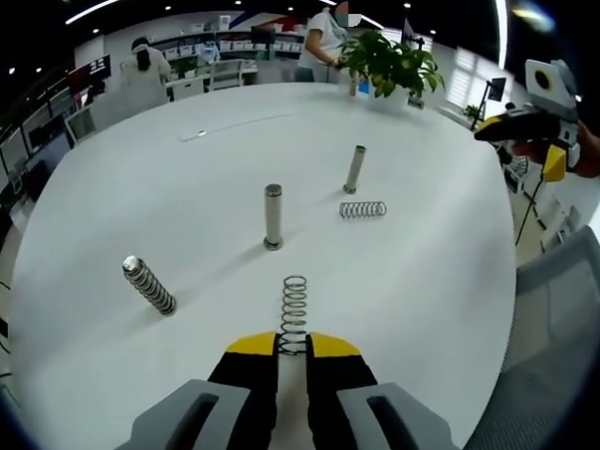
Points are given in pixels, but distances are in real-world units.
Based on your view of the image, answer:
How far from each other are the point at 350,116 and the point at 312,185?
0.390 meters

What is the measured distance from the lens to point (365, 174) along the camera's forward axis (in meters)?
0.286

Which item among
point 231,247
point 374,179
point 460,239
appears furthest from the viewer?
point 374,179

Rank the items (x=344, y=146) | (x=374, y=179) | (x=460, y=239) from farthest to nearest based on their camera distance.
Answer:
(x=344, y=146), (x=374, y=179), (x=460, y=239)

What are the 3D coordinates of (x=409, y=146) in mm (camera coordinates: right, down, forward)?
(251, -183, 415)

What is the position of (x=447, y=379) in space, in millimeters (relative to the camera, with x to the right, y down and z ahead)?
(116, 117, 99)

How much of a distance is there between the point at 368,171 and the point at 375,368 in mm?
258

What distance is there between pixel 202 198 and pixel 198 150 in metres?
0.143

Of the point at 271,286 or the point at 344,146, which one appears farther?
the point at 344,146

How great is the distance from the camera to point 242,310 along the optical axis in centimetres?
13.7

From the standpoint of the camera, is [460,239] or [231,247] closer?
[231,247]

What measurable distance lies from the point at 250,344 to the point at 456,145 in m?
0.826

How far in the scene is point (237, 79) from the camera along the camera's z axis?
230.5 cm

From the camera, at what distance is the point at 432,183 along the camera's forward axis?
0.985 ft

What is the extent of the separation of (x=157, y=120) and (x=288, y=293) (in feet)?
2.143

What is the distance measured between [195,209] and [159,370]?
16.2 centimetres

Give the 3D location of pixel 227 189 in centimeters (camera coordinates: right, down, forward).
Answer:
(-8.4, -4.2, 23.3)

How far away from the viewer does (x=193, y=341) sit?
0.374 ft

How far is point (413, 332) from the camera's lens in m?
0.131

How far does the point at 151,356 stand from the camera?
0.098 metres

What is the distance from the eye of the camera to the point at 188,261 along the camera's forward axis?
0.526ft

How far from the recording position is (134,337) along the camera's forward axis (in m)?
0.105

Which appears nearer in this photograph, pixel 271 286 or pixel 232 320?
pixel 232 320
